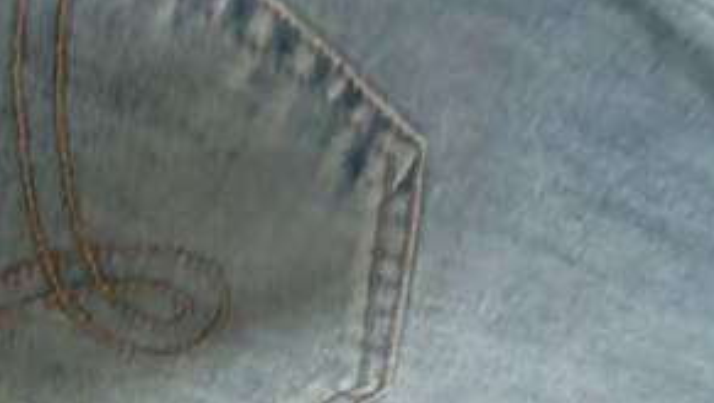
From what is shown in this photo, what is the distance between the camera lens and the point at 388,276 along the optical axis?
17.7 centimetres

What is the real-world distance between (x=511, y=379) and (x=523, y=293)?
2.4cm

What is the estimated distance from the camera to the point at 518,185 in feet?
0.585

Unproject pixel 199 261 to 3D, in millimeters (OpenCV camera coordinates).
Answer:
(-31, 12, 162)

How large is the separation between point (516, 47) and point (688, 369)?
0.108m

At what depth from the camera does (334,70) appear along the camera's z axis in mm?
157

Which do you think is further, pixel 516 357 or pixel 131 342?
pixel 516 357

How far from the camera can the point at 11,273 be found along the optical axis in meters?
0.152

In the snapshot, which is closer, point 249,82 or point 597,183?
point 249,82

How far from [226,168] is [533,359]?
9.3cm

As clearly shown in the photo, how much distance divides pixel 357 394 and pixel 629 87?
9.4 centimetres

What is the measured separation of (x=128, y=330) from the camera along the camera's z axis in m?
0.163

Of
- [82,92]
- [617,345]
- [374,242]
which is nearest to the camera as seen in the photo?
[82,92]

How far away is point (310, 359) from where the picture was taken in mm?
178

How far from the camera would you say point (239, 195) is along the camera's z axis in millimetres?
160

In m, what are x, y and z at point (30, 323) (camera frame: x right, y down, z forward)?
(-0.063, 0.024, 0.156)

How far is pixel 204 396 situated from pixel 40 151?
6.3 centimetres

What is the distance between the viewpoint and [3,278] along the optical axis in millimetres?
151

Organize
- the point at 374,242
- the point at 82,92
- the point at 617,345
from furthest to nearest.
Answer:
the point at 617,345 > the point at 374,242 > the point at 82,92

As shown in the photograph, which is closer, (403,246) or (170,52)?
(170,52)

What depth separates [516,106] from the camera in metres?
0.171

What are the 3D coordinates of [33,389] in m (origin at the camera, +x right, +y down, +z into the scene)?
(-0.065, 0.038, 0.161)
